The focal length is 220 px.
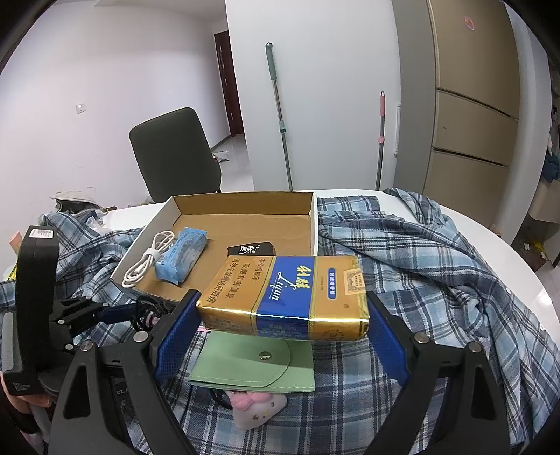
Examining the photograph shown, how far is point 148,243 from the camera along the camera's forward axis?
0.278 meters

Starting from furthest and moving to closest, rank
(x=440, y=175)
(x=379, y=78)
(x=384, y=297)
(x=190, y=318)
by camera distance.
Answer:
(x=379, y=78)
(x=440, y=175)
(x=384, y=297)
(x=190, y=318)

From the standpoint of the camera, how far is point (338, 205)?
1.118 ft

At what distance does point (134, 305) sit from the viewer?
0.608 feet

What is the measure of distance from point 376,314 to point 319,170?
132.4 cm

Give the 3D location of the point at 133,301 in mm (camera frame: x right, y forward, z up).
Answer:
(-194, 229, -90)

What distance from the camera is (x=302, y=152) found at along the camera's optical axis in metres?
1.258

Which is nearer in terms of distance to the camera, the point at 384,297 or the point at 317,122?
the point at 384,297

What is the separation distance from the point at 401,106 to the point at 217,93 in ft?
10.931

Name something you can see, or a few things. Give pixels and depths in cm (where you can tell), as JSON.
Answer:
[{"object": "pink plush toy", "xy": [259, 406], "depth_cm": 11.8}, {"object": "black tissue pack", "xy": [250, 249], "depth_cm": 22.1}, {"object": "blue tissue pack", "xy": [182, 257], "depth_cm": 24.6}, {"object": "shallow cardboard box", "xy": [245, 207], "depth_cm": 32.6}, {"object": "dark chair", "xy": [175, 154], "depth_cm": 89.6}, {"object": "white round table", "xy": [525, 266]}]

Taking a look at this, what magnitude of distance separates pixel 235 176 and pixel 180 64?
183.5 cm

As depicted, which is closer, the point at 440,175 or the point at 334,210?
the point at 334,210

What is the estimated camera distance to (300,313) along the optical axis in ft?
0.305

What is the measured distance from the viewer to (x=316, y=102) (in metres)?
1.044

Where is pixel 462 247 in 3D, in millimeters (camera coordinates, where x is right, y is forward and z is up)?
(220, 188, -17)

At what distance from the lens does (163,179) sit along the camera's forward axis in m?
0.958

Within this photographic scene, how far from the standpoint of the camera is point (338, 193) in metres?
0.382

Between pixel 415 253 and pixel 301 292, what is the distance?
0.171 meters
